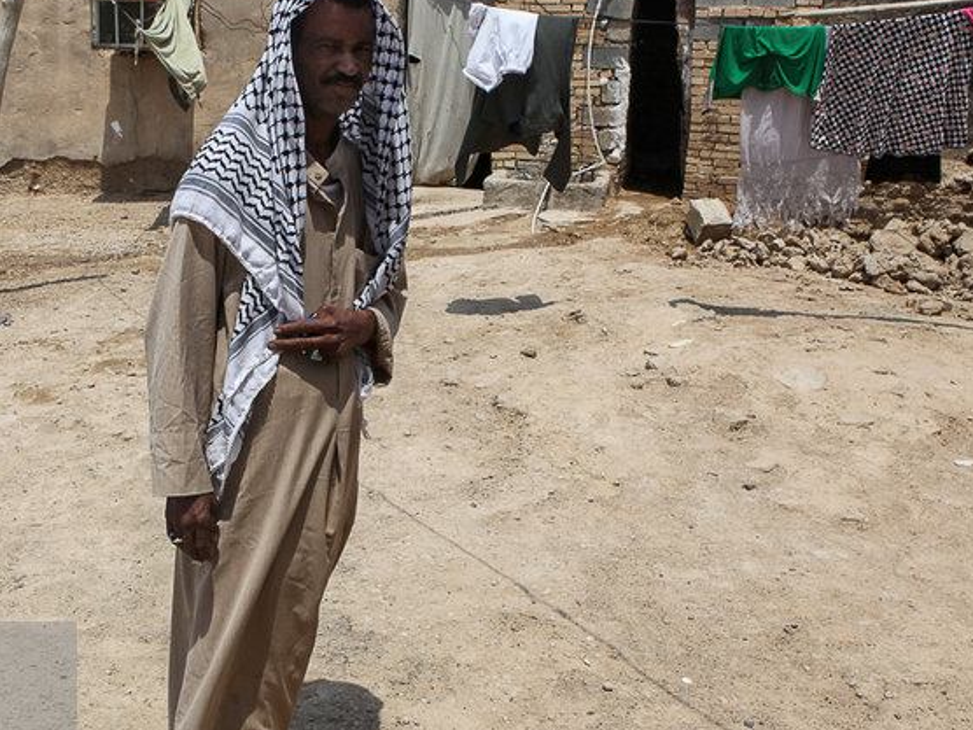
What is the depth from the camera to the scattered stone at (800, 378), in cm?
567.2
